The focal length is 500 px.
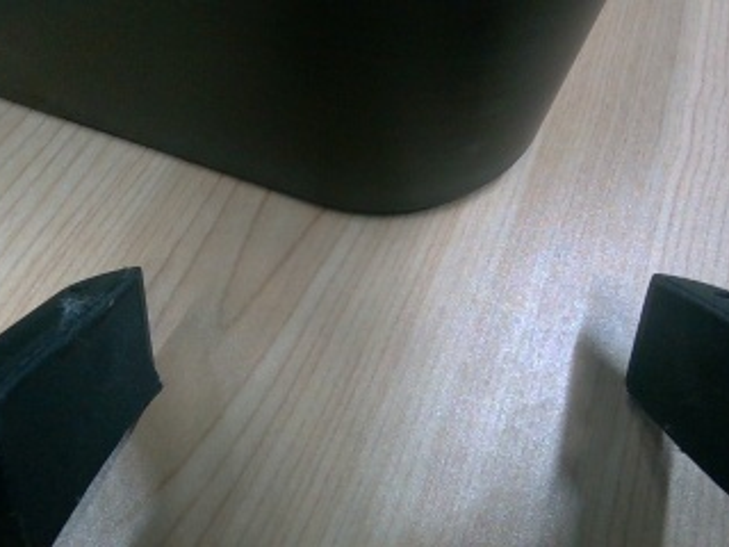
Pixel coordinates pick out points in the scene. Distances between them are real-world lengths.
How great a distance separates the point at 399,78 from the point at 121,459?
8.1cm

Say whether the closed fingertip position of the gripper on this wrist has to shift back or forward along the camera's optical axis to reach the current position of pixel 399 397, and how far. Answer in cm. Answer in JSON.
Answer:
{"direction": "back", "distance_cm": 2.0}

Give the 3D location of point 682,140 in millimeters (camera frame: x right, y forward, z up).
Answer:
(77, 122, 32)

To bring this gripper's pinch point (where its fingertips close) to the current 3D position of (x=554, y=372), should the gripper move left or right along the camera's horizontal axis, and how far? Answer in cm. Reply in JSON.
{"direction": "right", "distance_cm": 3.2}

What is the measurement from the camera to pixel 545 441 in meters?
0.092

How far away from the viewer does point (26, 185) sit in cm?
11.1

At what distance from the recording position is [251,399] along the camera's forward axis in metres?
0.093

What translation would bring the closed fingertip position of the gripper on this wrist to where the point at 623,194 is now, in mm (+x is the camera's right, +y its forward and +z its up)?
(54, 1, 26)

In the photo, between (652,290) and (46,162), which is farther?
(46,162)

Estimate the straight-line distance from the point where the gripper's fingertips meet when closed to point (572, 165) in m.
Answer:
0.055

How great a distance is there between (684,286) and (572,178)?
0.155ft

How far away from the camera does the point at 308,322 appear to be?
0.326ft

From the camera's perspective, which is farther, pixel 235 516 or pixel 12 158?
pixel 12 158

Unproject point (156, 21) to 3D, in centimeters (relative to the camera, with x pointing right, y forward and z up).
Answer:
(-3.3, 7.7, 4.0)

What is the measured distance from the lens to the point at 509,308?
0.102 metres

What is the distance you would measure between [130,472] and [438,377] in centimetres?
5.9

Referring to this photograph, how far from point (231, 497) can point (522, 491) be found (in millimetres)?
51

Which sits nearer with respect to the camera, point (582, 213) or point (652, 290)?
point (652, 290)

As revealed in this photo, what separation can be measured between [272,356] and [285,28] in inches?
2.28

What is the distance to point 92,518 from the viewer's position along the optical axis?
0.083 m

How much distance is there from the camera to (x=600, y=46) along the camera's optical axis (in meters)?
0.135

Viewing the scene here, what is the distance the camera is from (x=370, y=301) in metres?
0.102

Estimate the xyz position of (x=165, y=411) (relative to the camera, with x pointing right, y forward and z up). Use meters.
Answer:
(-0.037, 0.091, -0.026)

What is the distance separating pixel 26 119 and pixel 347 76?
93 millimetres

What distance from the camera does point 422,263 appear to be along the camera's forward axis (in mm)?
106
